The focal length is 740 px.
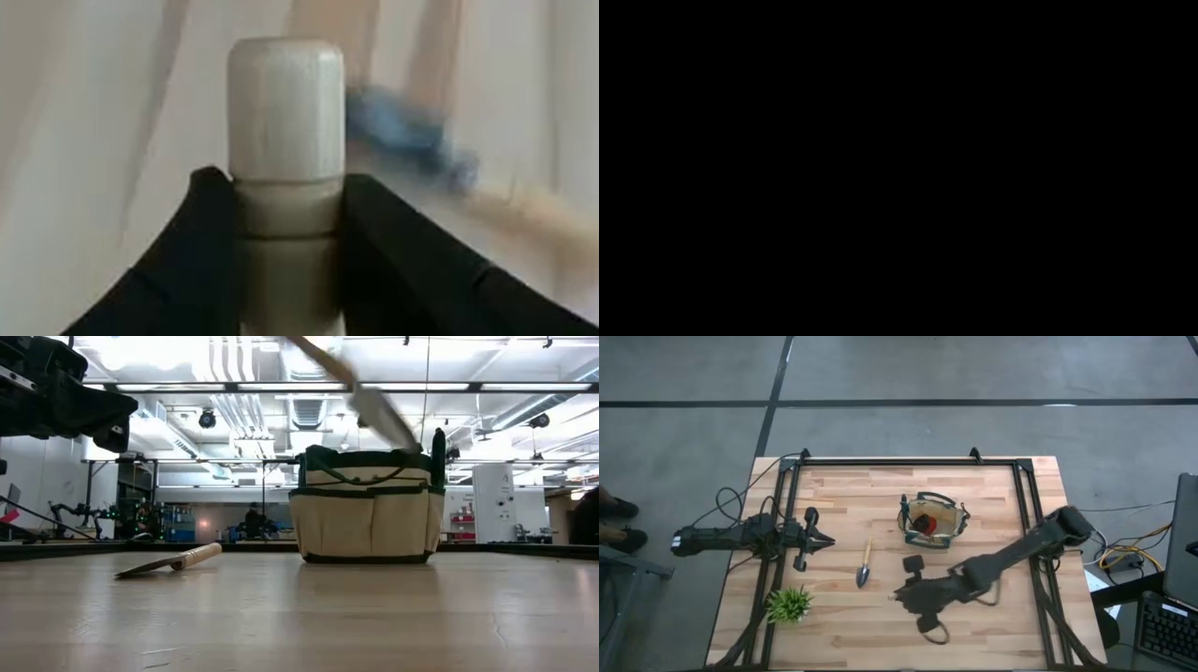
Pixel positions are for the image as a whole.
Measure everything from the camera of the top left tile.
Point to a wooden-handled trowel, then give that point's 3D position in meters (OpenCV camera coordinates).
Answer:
[563,218], at (0.118, 0.022, 0.353)

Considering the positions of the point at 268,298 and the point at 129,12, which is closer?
the point at 268,298

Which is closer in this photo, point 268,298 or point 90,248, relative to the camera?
point 268,298

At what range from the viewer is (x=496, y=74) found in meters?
0.37

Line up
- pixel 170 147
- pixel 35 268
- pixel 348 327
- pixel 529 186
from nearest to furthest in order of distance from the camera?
1. pixel 348 327
2. pixel 35 268
3. pixel 170 147
4. pixel 529 186

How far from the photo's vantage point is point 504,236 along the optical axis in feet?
1.11

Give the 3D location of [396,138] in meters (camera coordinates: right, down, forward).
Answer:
(0.041, -0.014, 0.328)

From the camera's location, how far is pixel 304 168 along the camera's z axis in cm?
9.9

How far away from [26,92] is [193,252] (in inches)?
8.86

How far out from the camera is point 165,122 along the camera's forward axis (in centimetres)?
29.8

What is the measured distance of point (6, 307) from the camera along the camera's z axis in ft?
0.83

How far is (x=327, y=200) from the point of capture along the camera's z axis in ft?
0.33

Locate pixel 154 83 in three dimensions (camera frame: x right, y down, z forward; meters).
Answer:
(-0.060, -0.035, 0.301)

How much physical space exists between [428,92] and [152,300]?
0.29m

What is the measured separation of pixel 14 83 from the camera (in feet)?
0.92

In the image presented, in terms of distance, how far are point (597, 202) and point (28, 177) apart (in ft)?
0.84

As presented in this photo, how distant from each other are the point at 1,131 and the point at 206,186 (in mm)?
199

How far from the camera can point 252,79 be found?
0.10 m
